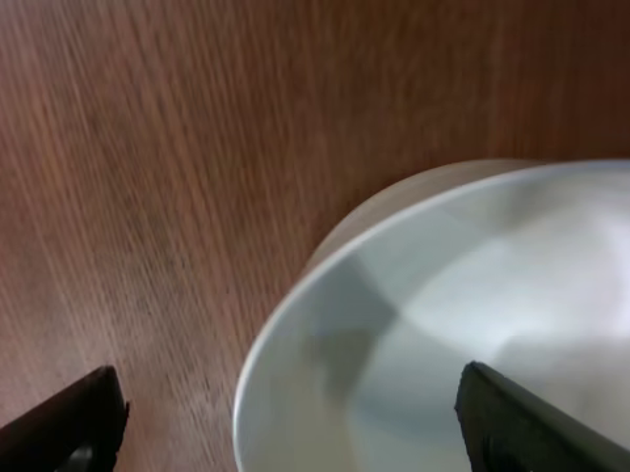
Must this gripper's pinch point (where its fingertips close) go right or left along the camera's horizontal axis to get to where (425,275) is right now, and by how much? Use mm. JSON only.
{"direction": "right", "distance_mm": 36}

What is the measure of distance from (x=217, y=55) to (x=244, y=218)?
42mm

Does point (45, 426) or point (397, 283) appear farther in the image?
point (397, 283)

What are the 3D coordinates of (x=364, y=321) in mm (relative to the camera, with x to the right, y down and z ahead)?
(14, 25, 123)

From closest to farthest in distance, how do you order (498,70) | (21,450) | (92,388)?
(21,450)
(92,388)
(498,70)

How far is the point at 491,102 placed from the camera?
10.4cm

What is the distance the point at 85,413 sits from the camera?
7.6 centimetres

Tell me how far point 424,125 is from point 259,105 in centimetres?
4.1

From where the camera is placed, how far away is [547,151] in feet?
0.357

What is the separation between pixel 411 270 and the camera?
11.7 centimetres

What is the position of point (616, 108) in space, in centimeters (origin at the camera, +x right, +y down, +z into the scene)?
(7.2, -3.1, 10.4)

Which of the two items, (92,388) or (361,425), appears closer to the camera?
(92,388)

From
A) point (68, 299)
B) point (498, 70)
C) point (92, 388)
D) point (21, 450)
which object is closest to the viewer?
point (21, 450)

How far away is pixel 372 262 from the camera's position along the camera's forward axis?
0.375 feet

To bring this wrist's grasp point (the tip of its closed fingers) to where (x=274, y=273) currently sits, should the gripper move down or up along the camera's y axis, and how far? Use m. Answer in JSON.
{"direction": "up", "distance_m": 0.023}

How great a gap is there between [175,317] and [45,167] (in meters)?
0.057

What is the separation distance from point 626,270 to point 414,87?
75 millimetres

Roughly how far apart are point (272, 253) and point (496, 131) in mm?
66

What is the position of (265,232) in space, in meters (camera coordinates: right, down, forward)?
(-0.014, -0.001, 0.119)

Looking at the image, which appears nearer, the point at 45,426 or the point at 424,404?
the point at 45,426

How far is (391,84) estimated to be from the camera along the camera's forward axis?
103 mm

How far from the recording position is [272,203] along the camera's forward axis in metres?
0.115

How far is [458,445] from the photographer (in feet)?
0.459

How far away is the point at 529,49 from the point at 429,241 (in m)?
0.050

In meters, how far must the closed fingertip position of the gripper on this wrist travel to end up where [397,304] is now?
0.042

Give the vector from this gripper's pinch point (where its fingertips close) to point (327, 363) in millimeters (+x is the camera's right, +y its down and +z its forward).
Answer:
(9, 3, 29)

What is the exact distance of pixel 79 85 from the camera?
4.06 inches
